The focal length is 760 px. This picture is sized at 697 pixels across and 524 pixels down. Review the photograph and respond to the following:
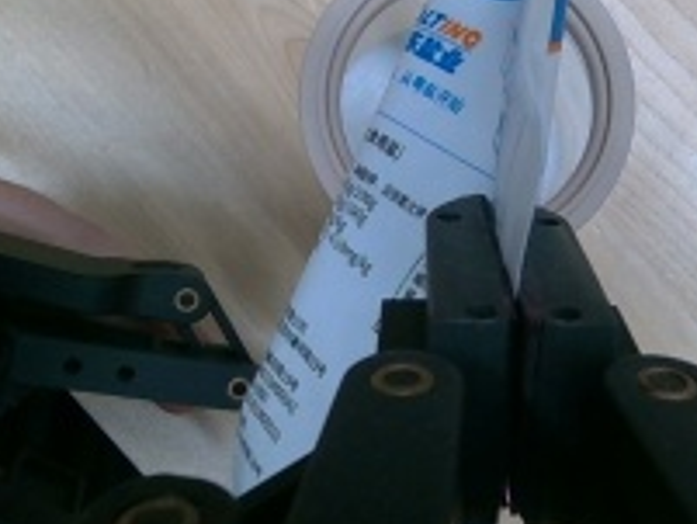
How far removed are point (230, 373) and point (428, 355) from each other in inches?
3.57

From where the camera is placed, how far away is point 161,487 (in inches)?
2.51

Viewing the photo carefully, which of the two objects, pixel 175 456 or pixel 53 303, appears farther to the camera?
pixel 175 456

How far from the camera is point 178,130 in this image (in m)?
0.270

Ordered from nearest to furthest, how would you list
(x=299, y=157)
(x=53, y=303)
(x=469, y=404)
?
(x=469, y=404) → (x=53, y=303) → (x=299, y=157)

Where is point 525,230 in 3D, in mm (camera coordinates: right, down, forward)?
(22, -4, 91)

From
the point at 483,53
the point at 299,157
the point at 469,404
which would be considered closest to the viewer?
the point at 469,404

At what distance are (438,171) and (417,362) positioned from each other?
5.9cm

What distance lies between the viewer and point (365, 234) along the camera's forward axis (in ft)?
0.449

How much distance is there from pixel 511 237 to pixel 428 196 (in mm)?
36

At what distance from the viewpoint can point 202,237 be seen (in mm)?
271

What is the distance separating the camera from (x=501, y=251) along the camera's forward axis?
0.097 meters

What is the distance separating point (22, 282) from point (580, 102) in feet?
0.416

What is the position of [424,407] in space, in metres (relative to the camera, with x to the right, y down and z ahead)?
(0.007, 0.013, 0.069)

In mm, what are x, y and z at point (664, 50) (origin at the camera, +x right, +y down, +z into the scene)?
(114, -77, 260)

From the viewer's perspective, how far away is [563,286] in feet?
0.279

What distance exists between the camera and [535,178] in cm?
8.9

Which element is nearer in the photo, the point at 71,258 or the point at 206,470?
the point at 71,258

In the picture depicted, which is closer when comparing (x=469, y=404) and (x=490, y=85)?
(x=469, y=404)

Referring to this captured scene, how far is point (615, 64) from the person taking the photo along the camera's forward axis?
0.561 ft

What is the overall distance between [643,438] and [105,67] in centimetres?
25.0

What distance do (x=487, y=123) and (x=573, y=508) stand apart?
0.065 meters

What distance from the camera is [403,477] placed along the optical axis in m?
0.061
